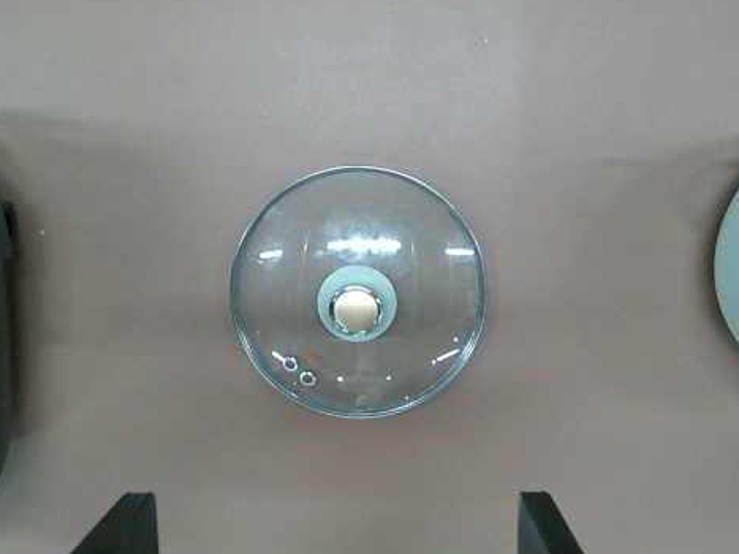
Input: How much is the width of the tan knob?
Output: From the image, the width of the tan knob is estimated at 1.5in.
